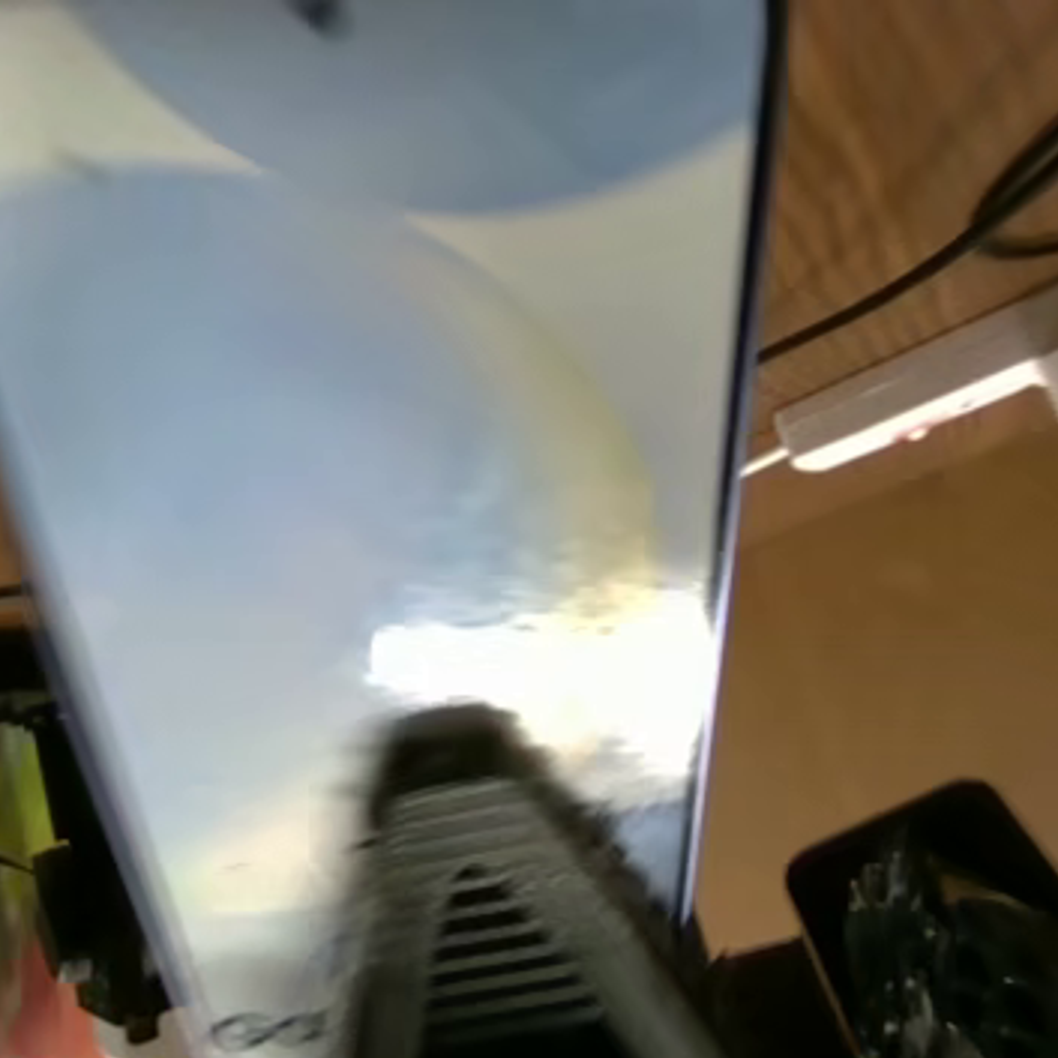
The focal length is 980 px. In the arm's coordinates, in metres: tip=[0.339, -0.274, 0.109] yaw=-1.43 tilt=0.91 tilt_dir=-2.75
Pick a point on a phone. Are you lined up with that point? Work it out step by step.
Phone: at (340, 238)
Spot straight below the gripper: (315, 599)
Error right in the image ≈ 0.011 m
Error up in the image ≈ 0.027 m
Image right, in the arm's axes = (cos(yaw), sin(yaw)) = (cos(-1.43), sin(-1.43)) = (0.140, -0.990)
Image up, in the arm's axes = (-sin(yaw), cos(yaw)) = (0.990, 0.140)
Move = error right · image right + error up · image up = 0.011 · (0.140, -0.990) + 0.027 · (0.990, 0.140) = (0.028, -0.007) m
New position = tip + move = (0.339, -0.274) + (0.028, -0.007) = (0.367, -0.281) m
Distance to move = √(0.028² + (-0.007)²) = 0.029 m
Lined up (within 0.02 m)? 0.029 ≥ 0.02, so no
